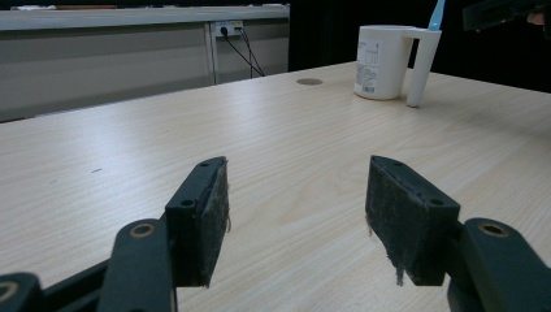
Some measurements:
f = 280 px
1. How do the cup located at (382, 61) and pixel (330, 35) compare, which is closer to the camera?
Pretty sure it's the cup located at (382, 61).
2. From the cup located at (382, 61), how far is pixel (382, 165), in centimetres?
About 34.2 centimetres, straight-line.
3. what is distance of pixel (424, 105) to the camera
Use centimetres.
The depth is 39.9 centimetres.
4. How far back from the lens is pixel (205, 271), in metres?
I'd estimate 0.077 metres.
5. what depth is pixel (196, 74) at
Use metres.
It's 1.602 metres away.
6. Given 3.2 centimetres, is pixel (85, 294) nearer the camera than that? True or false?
false
